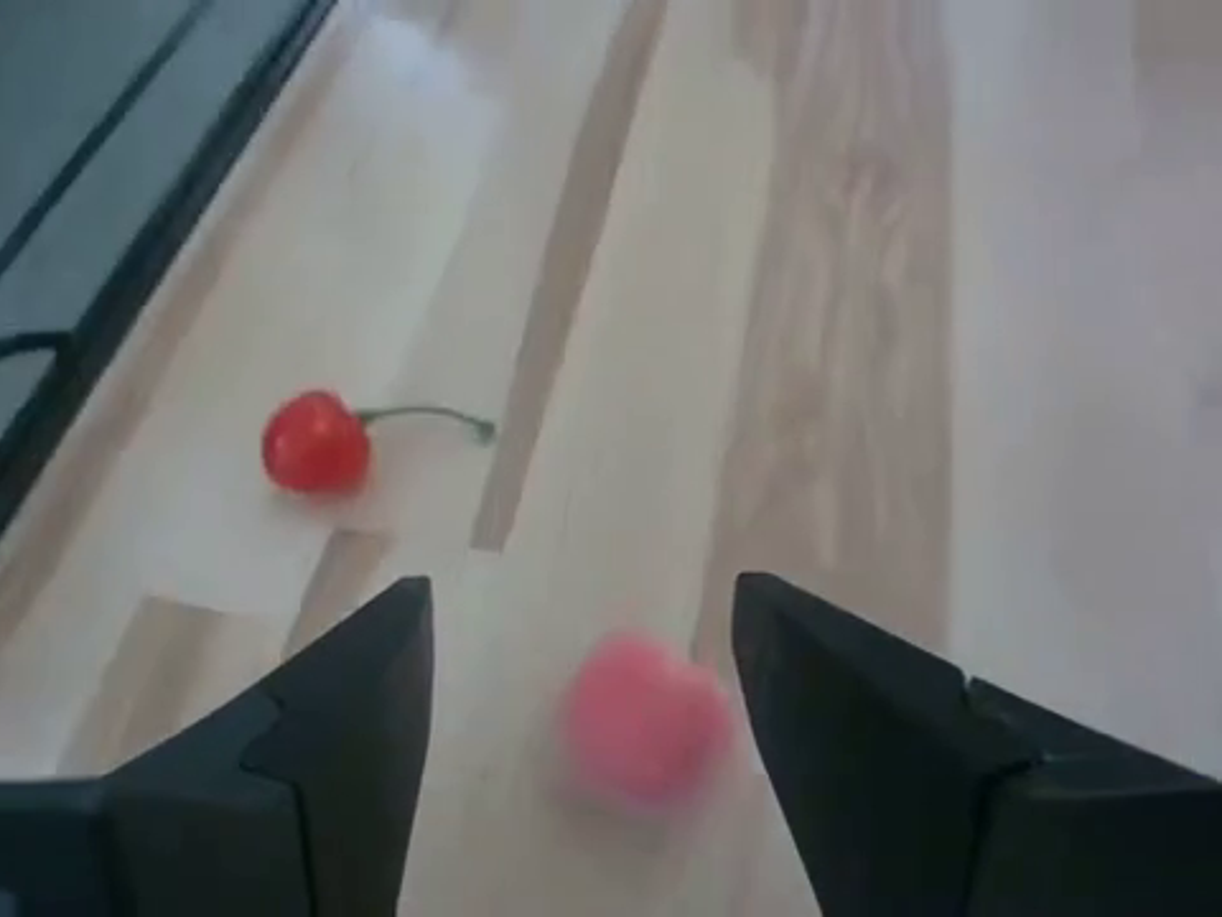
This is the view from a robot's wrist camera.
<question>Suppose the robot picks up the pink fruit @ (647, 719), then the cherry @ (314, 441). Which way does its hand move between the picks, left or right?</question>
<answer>left</answer>
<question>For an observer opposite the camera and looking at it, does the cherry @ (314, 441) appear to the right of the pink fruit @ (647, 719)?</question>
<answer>yes</answer>
